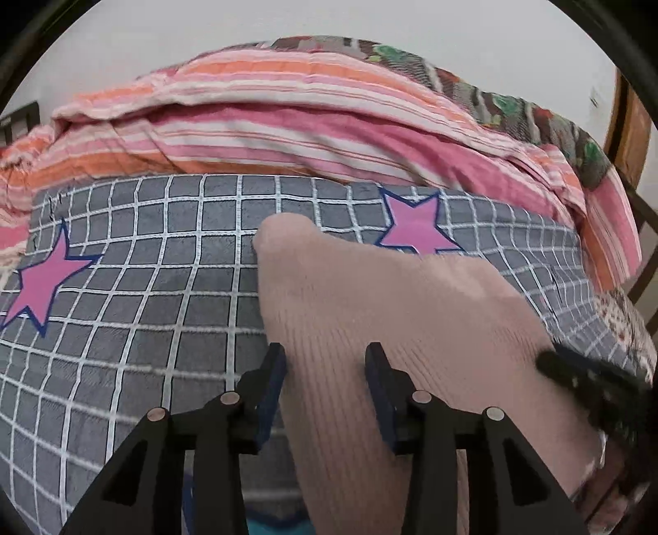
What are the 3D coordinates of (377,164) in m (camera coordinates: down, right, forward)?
(-0.150, 0.065, 0.283)

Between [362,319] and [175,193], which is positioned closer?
[362,319]

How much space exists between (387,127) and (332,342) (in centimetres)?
26.6

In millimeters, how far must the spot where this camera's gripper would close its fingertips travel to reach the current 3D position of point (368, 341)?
25

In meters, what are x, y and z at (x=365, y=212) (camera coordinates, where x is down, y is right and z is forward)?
(-0.085, 0.046, 0.282)

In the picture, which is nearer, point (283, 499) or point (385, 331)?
point (283, 499)

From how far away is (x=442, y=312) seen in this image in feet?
0.541

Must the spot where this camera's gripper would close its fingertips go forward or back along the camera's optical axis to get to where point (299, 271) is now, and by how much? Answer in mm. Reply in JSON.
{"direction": "forward", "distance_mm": 50}

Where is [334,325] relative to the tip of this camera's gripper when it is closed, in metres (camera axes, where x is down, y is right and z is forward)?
(-0.012, 0.005, 0.013)

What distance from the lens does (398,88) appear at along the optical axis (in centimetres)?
25.2

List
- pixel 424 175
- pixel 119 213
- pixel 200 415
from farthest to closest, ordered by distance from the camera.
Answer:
pixel 424 175 > pixel 119 213 > pixel 200 415

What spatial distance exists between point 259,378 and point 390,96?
32.8cm

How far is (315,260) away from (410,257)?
0.088 metres

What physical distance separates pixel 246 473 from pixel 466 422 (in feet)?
0.365

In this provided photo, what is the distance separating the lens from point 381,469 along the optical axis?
0.083 m

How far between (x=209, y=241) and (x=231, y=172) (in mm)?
95

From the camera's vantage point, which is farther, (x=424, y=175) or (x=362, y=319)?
(x=424, y=175)

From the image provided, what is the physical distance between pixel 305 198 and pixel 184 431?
0.250 metres

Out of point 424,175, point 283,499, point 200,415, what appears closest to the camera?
point 200,415

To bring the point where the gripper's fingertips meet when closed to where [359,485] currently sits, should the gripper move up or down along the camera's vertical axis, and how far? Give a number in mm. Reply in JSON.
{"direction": "down", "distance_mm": 46}

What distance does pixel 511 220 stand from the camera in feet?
0.975

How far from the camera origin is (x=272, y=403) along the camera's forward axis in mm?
88

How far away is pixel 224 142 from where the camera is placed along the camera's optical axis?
0.244 meters

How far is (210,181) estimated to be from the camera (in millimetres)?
241

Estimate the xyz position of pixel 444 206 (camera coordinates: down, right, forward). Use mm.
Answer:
(-102, 154, 289)

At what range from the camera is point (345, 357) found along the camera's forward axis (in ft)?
0.413

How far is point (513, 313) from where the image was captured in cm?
16.2
